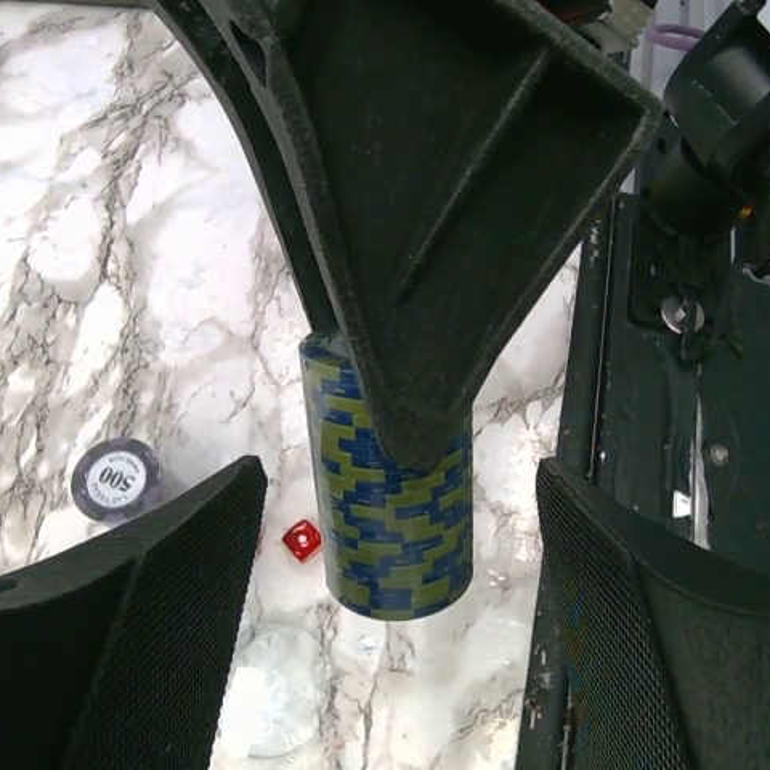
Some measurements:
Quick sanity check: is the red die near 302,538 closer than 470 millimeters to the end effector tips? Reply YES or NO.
YES
